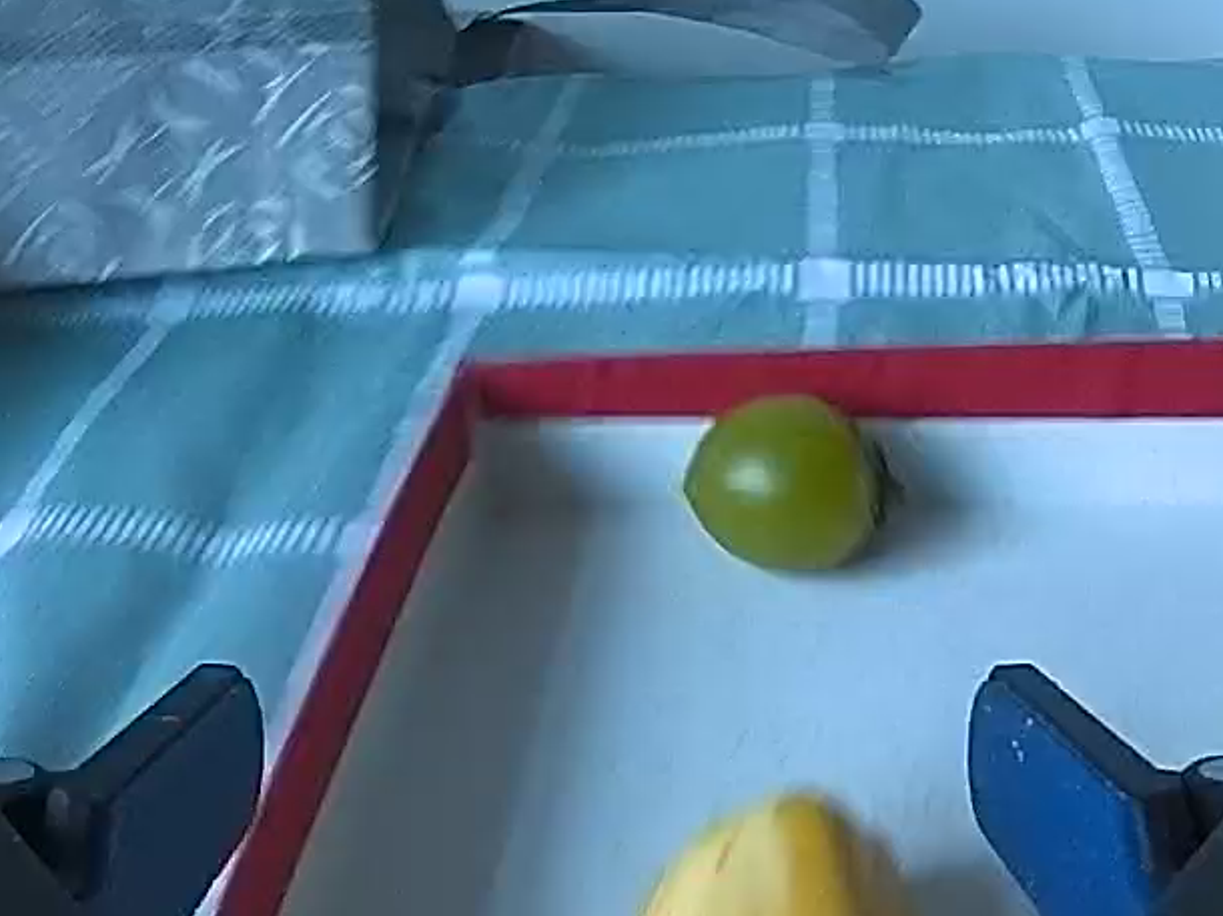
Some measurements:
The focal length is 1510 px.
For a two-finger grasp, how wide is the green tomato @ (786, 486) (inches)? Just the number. 1.4
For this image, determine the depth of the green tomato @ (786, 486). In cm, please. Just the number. 27.3
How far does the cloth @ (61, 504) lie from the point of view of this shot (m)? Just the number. 0.327
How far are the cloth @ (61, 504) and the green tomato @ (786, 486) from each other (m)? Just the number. 0.168
